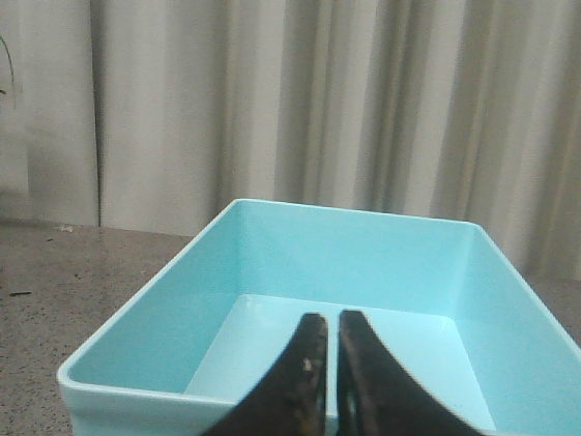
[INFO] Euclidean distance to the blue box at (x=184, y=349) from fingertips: 26.8 cm
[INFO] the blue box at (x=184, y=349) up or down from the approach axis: down
